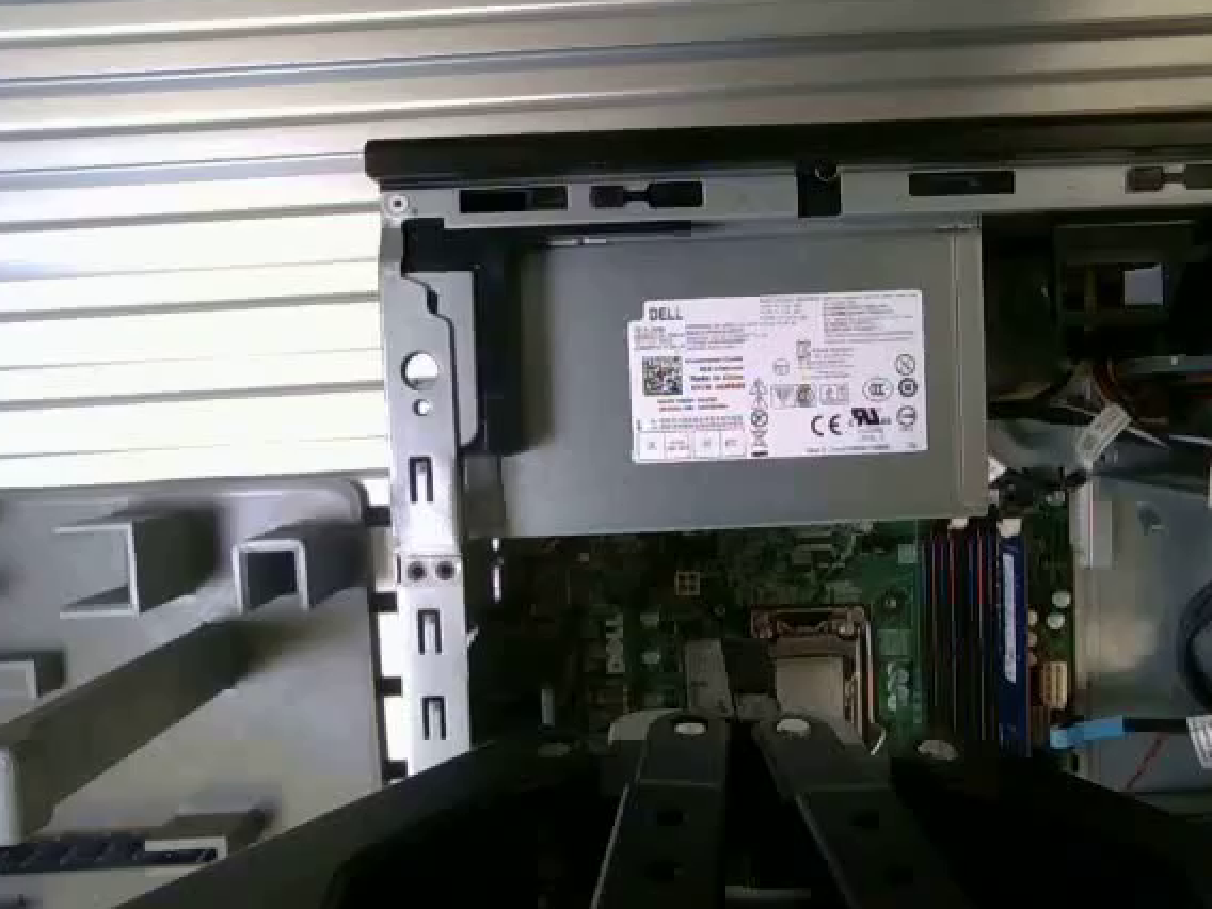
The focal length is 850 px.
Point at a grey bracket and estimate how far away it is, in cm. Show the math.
Position in the image: (171, 545)
Edges: (135, 513), (135, 613)
Size in pixels = 613 - 513 = 100 px
Physical size: about 4.1 cm
Distance from the camera = focal length * physical size / size in pixels = 850 * 4.1 / 100 = 34.8 cm
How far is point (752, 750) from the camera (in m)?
0.121
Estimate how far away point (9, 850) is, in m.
0.372
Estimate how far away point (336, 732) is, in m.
0.379
